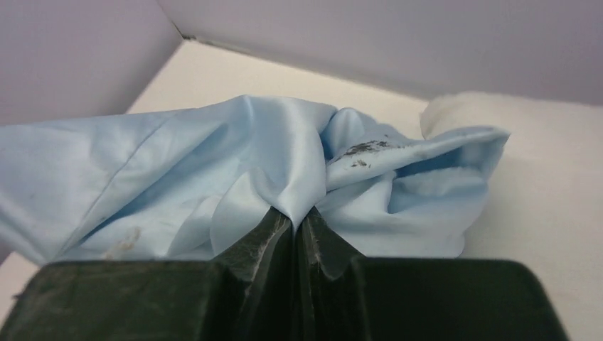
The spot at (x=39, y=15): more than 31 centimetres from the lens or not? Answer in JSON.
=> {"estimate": true}
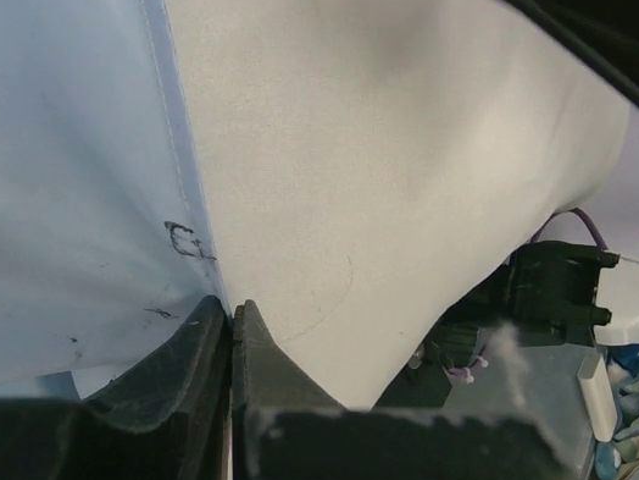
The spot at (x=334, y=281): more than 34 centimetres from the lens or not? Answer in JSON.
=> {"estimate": false}
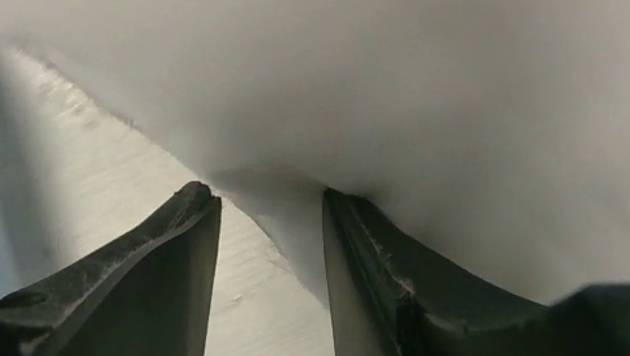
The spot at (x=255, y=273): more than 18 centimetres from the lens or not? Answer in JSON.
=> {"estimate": true}
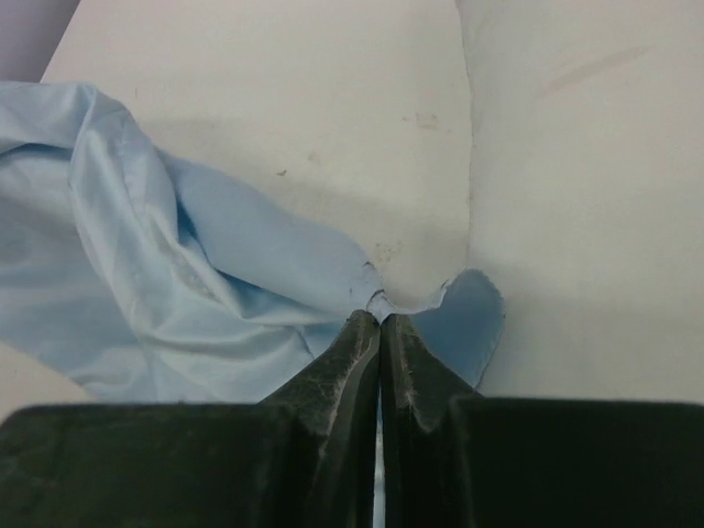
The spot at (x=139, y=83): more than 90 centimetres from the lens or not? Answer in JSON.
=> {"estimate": false}
